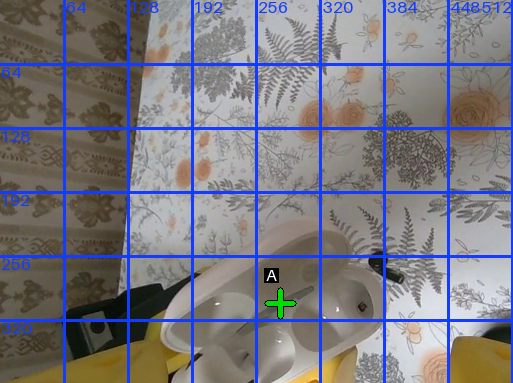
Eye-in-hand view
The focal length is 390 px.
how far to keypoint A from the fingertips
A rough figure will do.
2 centimetres
